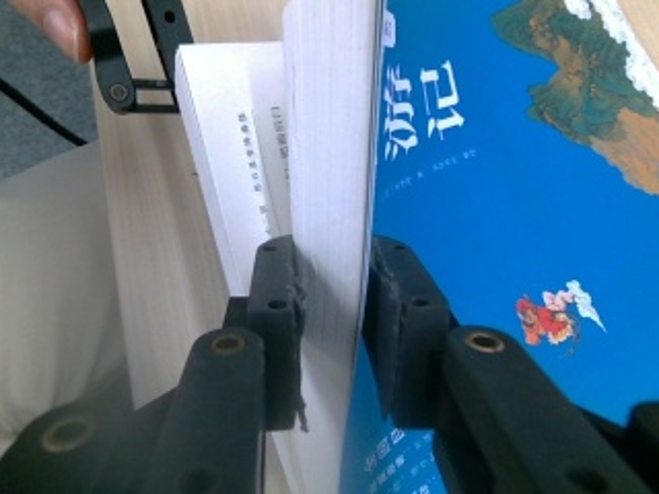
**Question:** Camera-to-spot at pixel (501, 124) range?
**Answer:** Around 25 centimeters

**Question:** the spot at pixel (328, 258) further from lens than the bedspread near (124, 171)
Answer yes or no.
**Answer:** Not found

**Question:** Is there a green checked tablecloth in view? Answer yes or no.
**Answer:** No

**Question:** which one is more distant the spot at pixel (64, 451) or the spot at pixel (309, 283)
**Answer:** The spot at pixel (309, 283)

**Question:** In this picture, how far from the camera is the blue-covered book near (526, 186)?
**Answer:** Around 25 centimeters

